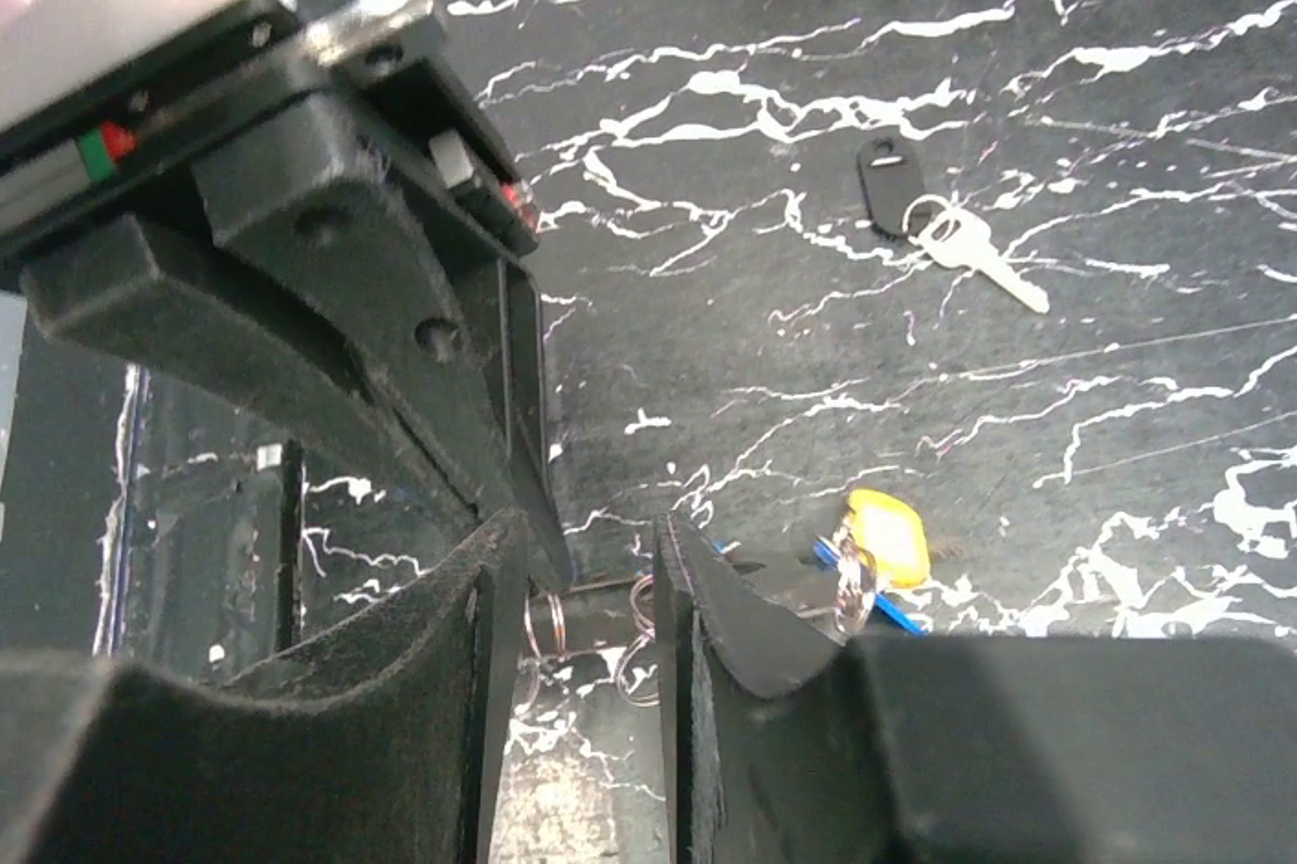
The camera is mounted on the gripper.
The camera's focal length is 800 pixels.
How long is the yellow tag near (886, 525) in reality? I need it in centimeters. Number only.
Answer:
3.1
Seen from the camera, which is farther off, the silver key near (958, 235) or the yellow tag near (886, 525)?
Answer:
silver key
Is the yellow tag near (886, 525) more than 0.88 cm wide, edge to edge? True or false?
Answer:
True
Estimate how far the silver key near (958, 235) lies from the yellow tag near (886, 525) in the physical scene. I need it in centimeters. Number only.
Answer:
12.0
